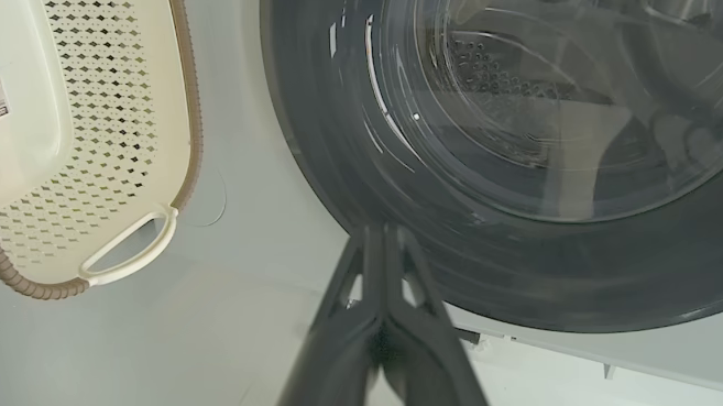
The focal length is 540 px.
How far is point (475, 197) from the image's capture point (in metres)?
0.504

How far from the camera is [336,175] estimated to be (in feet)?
1.588

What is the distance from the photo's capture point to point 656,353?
19.51 inches

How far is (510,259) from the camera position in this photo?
478 millimetres

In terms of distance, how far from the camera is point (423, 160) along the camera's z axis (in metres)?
0.507
